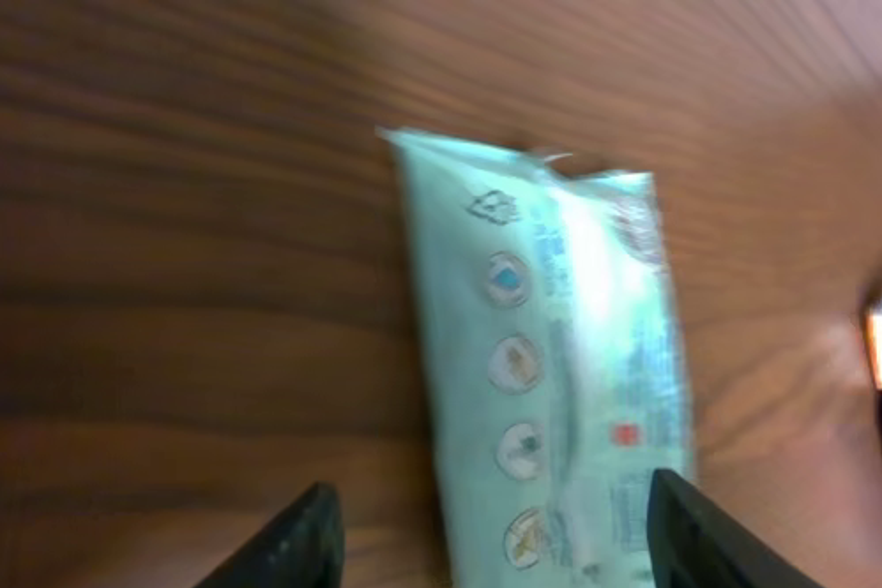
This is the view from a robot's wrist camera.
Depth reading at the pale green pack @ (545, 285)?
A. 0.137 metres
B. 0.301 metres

A

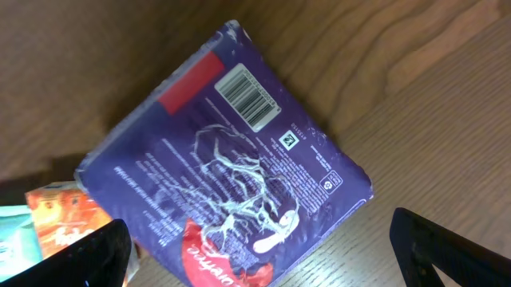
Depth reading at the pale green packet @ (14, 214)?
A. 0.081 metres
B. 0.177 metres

B

